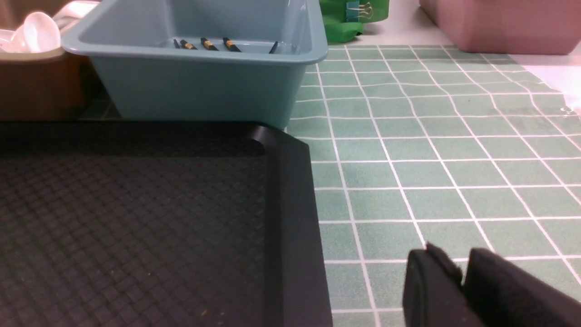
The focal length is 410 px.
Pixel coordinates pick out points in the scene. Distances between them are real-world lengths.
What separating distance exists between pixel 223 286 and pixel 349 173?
156 mm

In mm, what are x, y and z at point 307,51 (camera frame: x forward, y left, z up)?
(405, -8, 118)

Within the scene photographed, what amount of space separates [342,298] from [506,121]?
0.974 feet

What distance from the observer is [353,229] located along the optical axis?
0.315 metres

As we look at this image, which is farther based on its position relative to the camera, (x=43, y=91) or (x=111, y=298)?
(x=43, y=91)

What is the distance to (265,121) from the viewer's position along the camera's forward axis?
0.416 m

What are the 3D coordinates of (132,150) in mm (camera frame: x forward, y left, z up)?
(392, 158, 20)

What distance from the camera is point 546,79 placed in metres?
0.528

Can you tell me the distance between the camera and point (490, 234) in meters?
0.311

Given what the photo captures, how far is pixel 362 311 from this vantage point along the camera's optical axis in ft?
0.847

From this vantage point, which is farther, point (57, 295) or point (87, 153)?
point (87, 153)

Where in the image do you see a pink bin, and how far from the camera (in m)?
[499, 22], 0.567 m

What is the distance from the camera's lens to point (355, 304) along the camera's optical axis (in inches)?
10.32

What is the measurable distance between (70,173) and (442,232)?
316 millimetres

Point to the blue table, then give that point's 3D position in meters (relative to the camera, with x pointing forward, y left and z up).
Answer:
(431,149), at (0.401, -0.129, 0.021)

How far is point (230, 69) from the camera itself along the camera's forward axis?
0.359 m

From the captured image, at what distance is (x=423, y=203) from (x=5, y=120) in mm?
412

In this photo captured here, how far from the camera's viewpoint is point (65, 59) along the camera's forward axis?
1.221ft

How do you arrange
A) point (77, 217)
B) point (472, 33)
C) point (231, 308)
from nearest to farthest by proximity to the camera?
point (231, 308) → point (77, 217) → point (472, 33)
